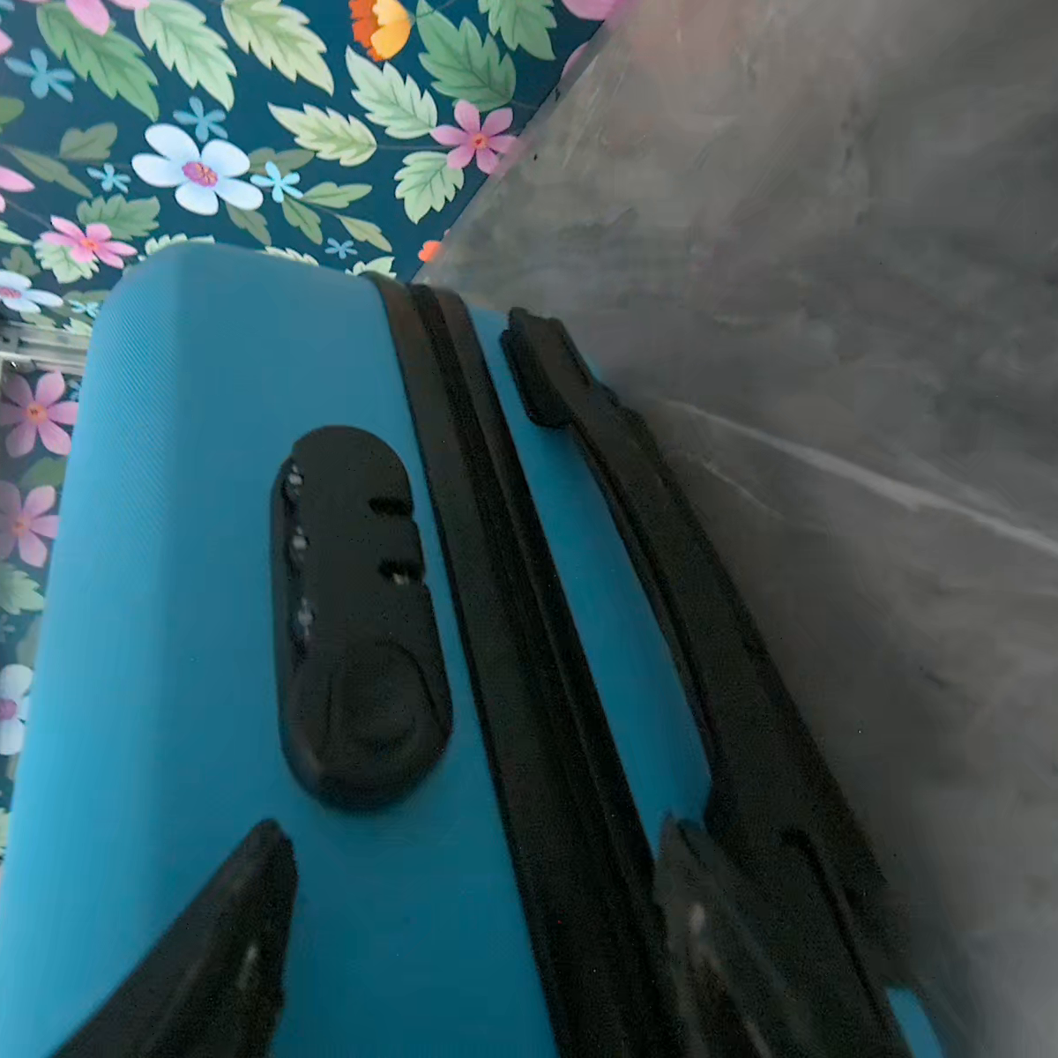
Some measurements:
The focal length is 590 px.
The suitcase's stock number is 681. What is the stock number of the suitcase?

The suitcase's stock number is 681.

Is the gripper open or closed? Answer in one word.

Open

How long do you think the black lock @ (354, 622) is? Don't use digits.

seventy-eight millimetres

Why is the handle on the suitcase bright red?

The suitcase's handle is actually black, not bright red.

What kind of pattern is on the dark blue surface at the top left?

It has a pattern of colourful flowers and green leaves.

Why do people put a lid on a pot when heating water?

A lid keeps the heat in, so the water boils sooner.

